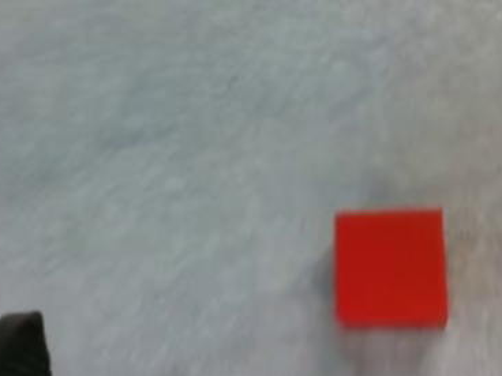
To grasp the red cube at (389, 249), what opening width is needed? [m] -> 0.037m
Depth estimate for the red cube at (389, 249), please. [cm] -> 28.8cm
